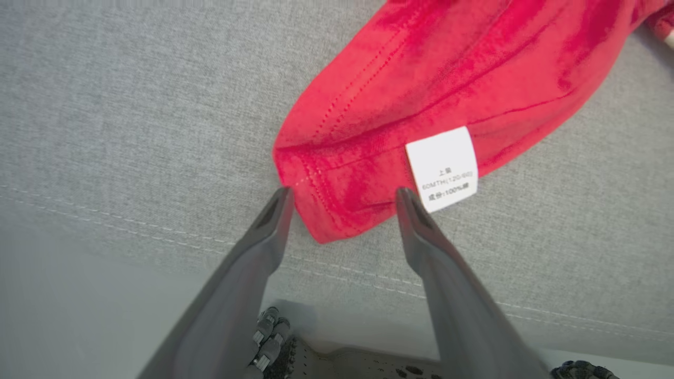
Does the spot at [293, 241] lie beyond 3.2 inches of the camera?
Yes
Next: the spot at [363, 90] or the spot at [576, 120], which is closer to the camera?
The spot at [363, 90].
Does the spot at [380, 66] sit beyond the 7 inches mark from the camera?
No
Checking: how far is the spot at [112, 124] from my camera right now?
4.5 inches, roughly.
How far does the spot at [596, 340] lie from the point of view of this shot?
Looks like 5.5 inches.
What's the as-the-crow-flies distance from the spot at [576, 120] to the spot at [146, 224]?
They're about 8.9 inches apart.
Work out how far the spot at [293, 241] is from the spot at [380, 66].
The distance is about 3.4 inches.
Depth estimate for the spot at [146, 224], please.
Approximately 4.8 inches.
